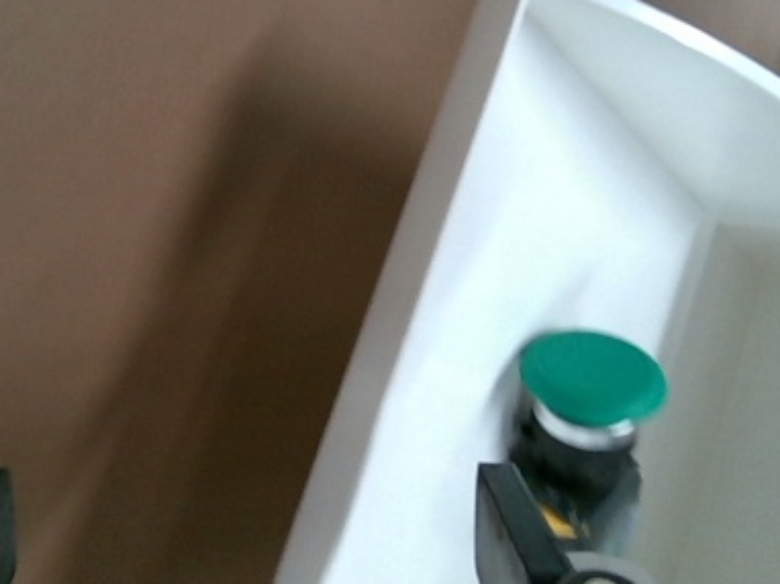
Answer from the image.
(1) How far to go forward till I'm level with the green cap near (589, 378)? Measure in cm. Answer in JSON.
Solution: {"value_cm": 5.7}
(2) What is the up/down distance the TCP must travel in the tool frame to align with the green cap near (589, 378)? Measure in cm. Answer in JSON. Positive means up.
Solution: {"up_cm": 0.3}
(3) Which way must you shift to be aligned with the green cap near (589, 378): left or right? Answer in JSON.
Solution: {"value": "right"}
